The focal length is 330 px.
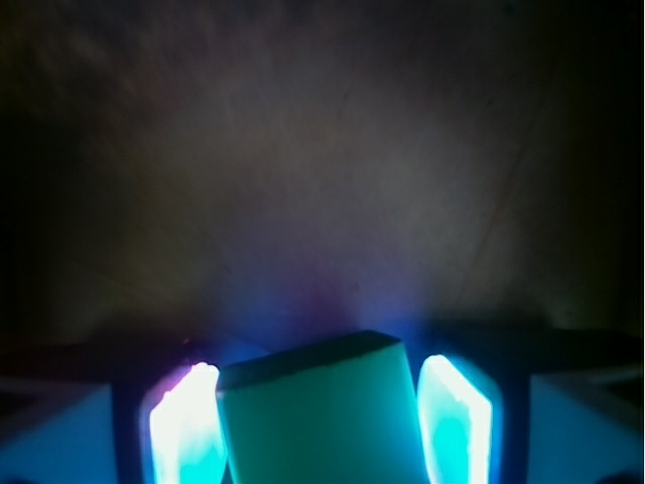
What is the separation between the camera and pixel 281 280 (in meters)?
0.085

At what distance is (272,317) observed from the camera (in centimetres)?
8.5

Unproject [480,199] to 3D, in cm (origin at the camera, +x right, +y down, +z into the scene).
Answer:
(4.5, -1.2, 8.5)

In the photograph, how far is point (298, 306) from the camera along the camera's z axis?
0.279 feet

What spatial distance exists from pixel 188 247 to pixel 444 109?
0.074 m

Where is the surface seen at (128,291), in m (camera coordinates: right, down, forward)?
(-0.046, 0.012, 0.084)

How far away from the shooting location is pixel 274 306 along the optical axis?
0.278ft

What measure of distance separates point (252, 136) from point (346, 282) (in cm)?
4.4

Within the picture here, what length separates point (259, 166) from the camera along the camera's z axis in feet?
0.272

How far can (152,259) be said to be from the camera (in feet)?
0.274

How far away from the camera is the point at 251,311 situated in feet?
0.278

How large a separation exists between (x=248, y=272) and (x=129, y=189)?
0.121 ft

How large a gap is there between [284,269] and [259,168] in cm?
2.6

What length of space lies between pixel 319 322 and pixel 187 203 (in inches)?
1.77

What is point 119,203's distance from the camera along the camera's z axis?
8.3 centimetres

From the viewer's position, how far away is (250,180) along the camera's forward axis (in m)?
0.083

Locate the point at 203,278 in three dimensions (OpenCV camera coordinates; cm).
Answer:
(-2.6, 0.8, 8.4)
